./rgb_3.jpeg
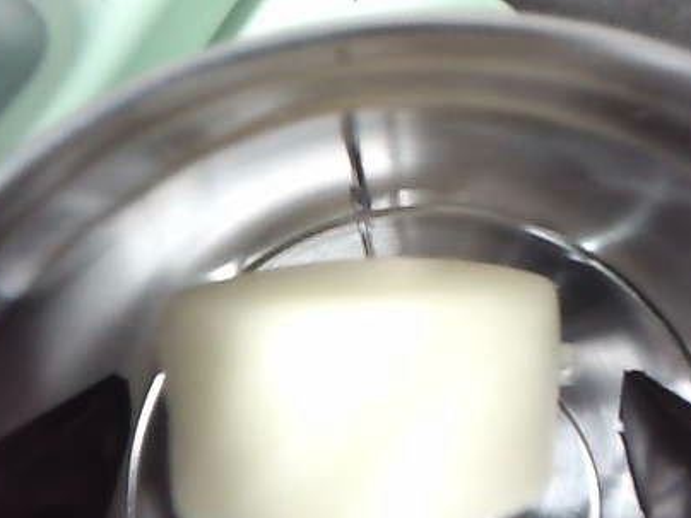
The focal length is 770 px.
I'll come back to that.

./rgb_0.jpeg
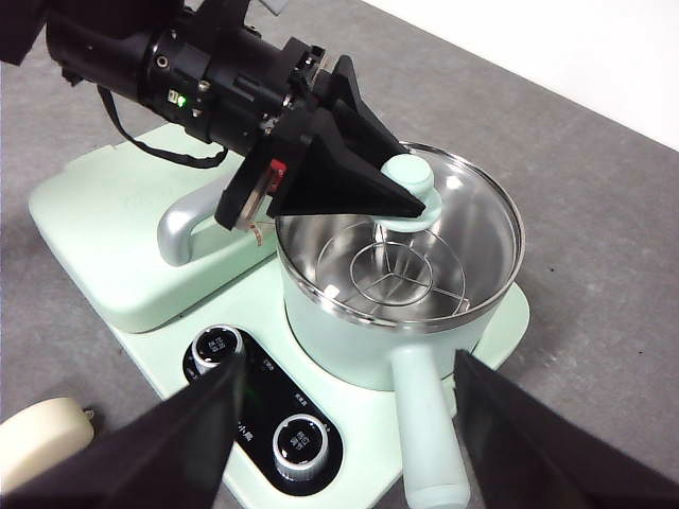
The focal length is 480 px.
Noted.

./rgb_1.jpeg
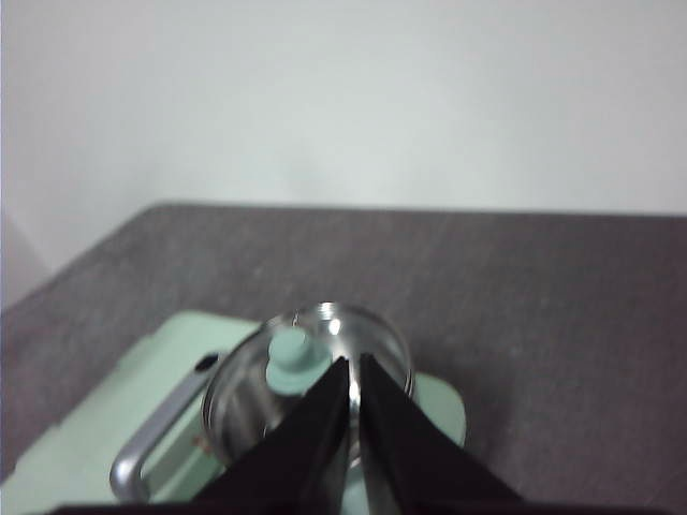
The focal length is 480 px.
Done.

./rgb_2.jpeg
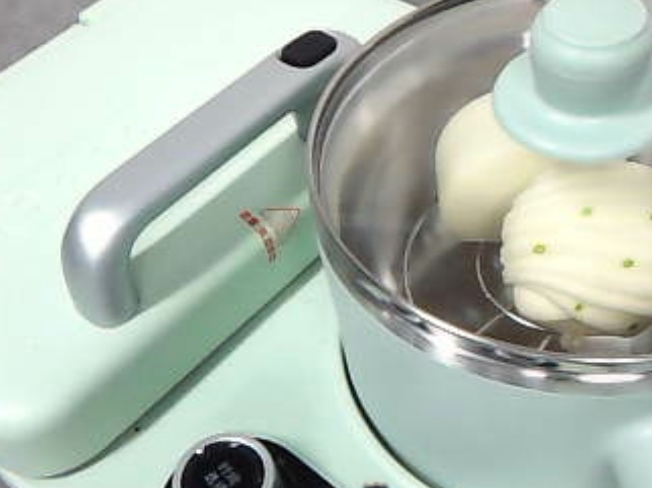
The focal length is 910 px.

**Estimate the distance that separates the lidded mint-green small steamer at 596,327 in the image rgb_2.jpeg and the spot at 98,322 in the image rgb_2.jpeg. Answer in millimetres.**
around 161 millimetres

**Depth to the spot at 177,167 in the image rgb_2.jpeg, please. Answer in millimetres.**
around 306 millimetres

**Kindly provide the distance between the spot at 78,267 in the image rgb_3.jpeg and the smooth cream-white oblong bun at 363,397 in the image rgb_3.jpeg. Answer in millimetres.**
around 42 millimetres

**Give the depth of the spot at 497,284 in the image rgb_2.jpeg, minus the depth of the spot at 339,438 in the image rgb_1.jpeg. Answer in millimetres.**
197 millimetres

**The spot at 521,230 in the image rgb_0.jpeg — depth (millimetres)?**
around 298 millimetres

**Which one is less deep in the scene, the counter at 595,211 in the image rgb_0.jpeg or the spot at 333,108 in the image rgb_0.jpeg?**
the spot at 333,108 in the image rgb_0.jpeg

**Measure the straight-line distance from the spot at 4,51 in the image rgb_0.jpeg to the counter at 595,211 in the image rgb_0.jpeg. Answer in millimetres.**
around 540 millimetres

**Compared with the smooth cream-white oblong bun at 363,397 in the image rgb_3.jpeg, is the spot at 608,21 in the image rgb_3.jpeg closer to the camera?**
no

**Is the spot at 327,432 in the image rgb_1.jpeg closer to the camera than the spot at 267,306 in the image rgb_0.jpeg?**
yes

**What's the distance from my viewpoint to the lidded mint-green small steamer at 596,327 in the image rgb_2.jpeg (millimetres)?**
around 266 millimetres

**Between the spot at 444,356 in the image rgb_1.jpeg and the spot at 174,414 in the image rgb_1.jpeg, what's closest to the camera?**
the spot at 174,414 in the image rgb_1.jpeg

